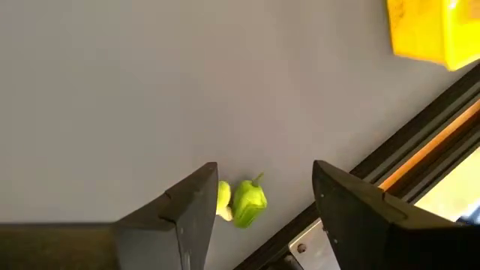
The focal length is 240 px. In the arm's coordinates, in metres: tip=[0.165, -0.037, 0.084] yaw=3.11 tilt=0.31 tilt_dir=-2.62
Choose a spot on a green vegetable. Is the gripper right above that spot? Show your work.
Green vegetable: pixel (249, 197)
Where the gripper would land: (223, 136)
Offset right in the image ≈ 0.016 m
Offset up in the image ≈ -0.047 m
Image right, in the arm's axes = (cos(yaw), sin(yaw)) = (cos(3.11), sin(3.11)) = (-1.000, 0.032)
Image up, in the arm's axes = (-sin(yaw), cos(yaw)) = (-0.032, -1.000)
Move = offset right * image right + offset up * image up = 0.016 * (-1.000, 0.032) + (-0.047) * (-0.032, -1.000) = (-0.014, 0.048) m
Target = tip + move = (0.165, -0.037) + (-0.014, 0.048) = (0.151, 0.011) m
Distance to move = sqrt((-0.014)^2 + 0.048^2) = 0.050 m
Lined up (within 0.02 m)? 0.050 >= 0.02, so no
